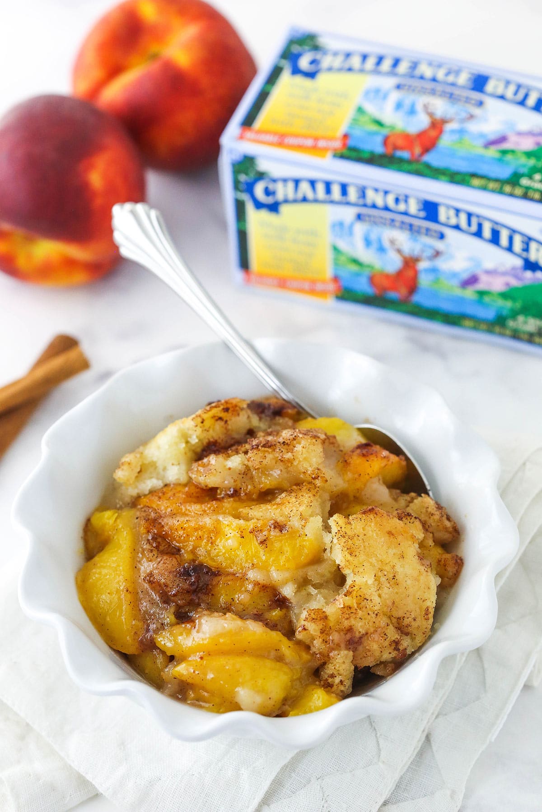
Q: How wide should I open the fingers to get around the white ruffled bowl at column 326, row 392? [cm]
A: 14.6 cm
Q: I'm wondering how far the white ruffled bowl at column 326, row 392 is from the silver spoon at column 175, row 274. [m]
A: 0.069 m
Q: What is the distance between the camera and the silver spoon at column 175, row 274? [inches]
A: 16.9 in
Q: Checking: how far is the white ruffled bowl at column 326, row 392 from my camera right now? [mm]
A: 405 mm
